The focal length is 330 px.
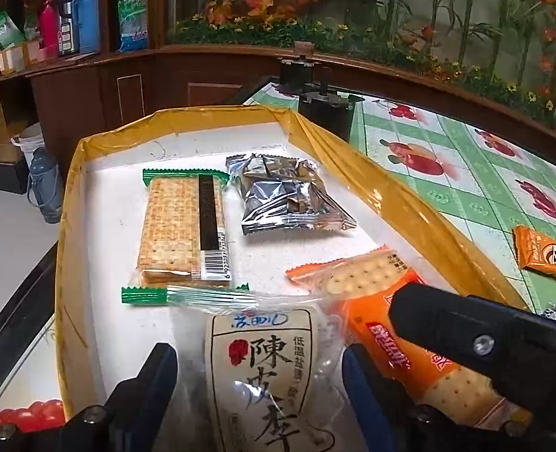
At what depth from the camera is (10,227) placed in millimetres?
1305

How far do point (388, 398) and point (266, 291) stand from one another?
0.333 feet

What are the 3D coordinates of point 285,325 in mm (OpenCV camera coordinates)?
(3, 35, 112)

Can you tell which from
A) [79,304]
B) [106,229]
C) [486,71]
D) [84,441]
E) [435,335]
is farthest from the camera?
[486,71]

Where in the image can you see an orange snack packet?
[547, 257]

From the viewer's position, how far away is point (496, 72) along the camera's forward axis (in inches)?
40.72

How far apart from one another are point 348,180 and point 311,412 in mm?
173

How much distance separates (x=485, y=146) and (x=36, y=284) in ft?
2.03

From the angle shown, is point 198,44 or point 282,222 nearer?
point 282,222

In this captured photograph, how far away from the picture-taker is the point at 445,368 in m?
0.12

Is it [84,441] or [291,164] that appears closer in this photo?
[84,441]

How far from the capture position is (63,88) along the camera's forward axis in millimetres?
1091

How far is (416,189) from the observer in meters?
0.30

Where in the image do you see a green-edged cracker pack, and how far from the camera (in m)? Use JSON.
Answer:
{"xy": [184, 230], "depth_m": 0.171}

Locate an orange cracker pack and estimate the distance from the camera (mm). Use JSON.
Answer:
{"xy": [371, 314], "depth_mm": 144}

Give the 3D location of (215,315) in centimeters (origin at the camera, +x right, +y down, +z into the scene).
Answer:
(-2.3, 3.3, 11.7)

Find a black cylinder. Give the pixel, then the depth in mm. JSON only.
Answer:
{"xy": [323, 111], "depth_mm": 304}

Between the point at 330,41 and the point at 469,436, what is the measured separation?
1313mm

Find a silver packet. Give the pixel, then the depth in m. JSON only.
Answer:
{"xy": [289, 193], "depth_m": 0.200}

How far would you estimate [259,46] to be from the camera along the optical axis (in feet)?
3.67

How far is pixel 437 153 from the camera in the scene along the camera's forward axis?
390 millimetres

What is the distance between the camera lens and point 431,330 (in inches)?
3.33
